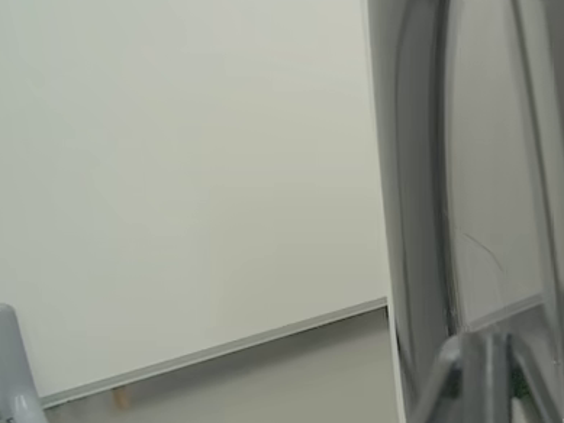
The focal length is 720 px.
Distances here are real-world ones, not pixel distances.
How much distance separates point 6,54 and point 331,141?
45.7cm

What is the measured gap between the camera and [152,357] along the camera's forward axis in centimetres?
120.0

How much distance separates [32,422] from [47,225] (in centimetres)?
27.8

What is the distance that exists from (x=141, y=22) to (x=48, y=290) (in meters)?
0.404

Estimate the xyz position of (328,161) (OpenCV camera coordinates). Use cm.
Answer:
(7.7, -8.1, 119.8)

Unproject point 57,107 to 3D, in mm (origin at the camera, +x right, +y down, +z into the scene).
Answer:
(-290, -134, 1064)

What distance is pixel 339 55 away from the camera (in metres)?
1.153

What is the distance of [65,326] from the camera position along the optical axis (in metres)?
1.147

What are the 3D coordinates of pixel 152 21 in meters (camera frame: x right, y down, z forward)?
(-0.167, -0.256, 1.066)

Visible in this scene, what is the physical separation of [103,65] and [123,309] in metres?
0.359

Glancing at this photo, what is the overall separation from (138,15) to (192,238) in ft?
1.071

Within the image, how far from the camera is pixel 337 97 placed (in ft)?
3.840

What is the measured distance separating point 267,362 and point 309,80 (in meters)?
0.488

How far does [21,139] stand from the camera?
3.484 ft

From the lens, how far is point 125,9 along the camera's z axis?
105.4 cm

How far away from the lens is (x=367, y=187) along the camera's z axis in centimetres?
122.6

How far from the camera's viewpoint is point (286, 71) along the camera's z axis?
1.137 meters

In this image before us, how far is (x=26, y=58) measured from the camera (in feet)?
3.407
